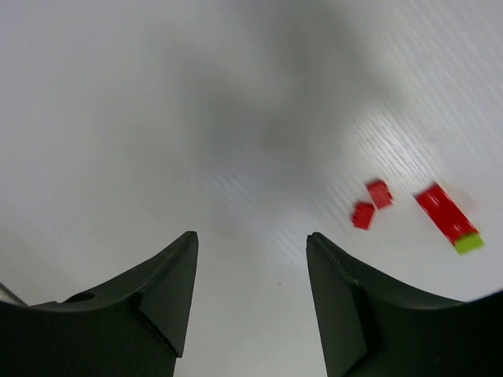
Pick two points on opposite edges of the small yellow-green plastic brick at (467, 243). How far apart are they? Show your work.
True size ≈ 1.6 cm
Edge pixels: (455, 248), (480, 238)
Size in the image = sqrt((480 - 455)^2 + (248 - 238)^2) = 27 px
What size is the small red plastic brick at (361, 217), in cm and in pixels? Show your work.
True size ≈ 1.8 cm
Edge pixels: (358, 228), (366, 202)
Size in the image = sqrt((366 - 358)^2 + (228 - 202)^2) = 27 px
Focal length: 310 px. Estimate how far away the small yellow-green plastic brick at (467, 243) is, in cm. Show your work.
Depth = focal length * true size / size in the image = 310 * 1.6 / 27 = 18.4 cm
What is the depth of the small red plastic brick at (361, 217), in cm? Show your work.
Depth = focal length * true size / size in the image = 310 * 1.8 / 27 = 20.7 cm
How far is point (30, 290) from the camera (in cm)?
30.3
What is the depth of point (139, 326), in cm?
7.4
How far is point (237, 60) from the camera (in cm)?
18.4
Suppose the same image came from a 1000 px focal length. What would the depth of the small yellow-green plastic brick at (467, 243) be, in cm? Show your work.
Depth = focal length * true size / size in the image = 1000 * 1.6 / 27 = 59.3 cm
